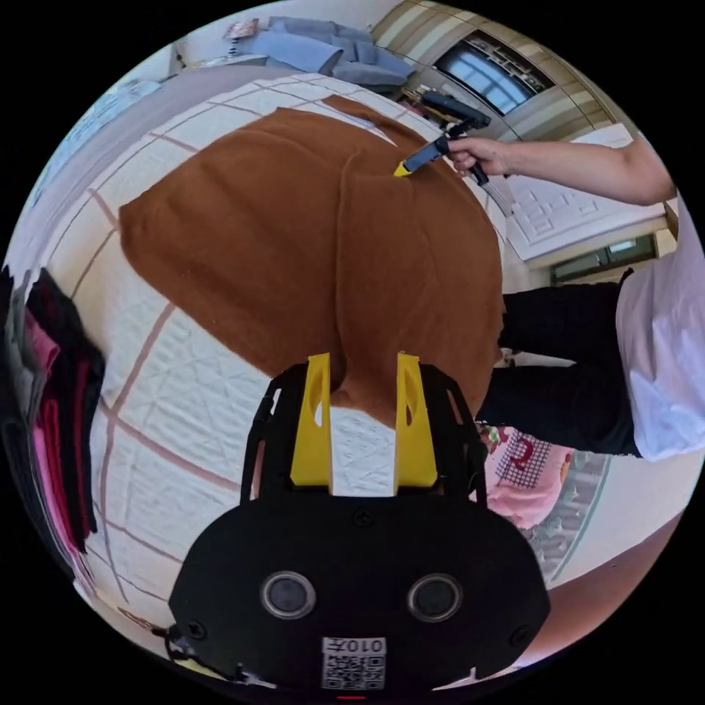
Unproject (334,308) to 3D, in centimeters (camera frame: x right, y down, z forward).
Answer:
(-2.3, -6.0, 23.6)

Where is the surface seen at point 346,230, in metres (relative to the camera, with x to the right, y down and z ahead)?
(-0.010, -0.169, 0.243)

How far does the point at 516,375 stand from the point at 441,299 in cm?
26.7

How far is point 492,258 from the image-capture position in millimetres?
393

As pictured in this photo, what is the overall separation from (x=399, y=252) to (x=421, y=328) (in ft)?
0.373

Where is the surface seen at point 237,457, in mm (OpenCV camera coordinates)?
(-129, 108, 191)

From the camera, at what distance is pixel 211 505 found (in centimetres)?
17.2

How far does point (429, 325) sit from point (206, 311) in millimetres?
282

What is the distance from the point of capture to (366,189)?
258 mm

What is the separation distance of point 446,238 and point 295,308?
30.8cm

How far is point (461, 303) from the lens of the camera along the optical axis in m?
0.322

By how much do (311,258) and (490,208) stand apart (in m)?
0.638

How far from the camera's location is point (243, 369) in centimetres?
20.1

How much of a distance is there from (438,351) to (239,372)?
0.262 m

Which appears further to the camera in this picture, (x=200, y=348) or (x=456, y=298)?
(x=456, y=298)

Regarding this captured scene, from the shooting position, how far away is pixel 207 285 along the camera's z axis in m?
0.181

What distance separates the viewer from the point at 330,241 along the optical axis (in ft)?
0.779

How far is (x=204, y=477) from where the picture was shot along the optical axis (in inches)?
6.85

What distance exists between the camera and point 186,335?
178mm

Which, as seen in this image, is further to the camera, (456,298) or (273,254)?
(456,298)

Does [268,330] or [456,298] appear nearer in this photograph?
[268,330]
